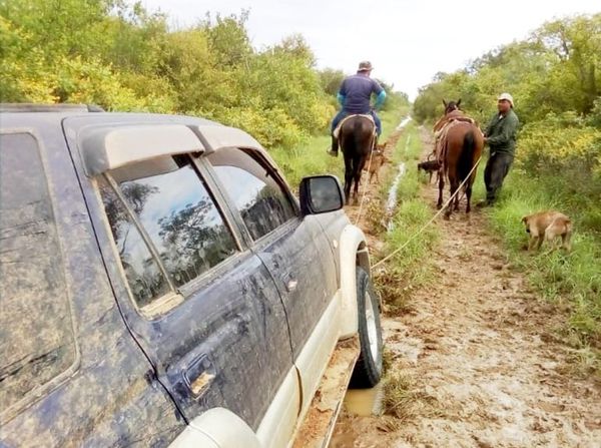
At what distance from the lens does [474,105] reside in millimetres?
25219

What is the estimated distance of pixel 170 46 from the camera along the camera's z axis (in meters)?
17.6

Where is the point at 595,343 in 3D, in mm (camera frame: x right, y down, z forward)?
(2518, 1017, 4332)

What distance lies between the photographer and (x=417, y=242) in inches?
271

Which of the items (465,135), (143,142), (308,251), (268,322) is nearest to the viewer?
(143,142)

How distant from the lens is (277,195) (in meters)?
2.75

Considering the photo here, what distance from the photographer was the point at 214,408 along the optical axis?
1.35m

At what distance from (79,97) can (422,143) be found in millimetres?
18287

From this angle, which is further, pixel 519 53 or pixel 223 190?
pixel 519 53

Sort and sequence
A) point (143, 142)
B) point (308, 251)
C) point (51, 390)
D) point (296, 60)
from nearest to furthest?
point (51, 390)
point (143, 142)
point (308, 251)
point (296, 60)

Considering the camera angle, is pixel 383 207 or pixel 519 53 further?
pixel 519 53

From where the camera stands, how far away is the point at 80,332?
1069 mm

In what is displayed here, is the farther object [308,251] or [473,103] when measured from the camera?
[473,103]

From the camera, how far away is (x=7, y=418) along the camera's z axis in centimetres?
88

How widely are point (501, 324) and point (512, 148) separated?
18.3 ft

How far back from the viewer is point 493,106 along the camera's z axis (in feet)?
66.1

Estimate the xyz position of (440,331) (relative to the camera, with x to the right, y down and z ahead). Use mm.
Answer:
(1290, 990, 4688)

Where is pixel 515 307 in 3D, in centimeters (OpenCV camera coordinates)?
(222, 86, 523)

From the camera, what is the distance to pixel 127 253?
135 cm

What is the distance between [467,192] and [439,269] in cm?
352

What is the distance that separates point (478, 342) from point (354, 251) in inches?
72.0

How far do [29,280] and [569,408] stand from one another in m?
3.62

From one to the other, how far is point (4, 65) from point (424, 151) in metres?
16.1
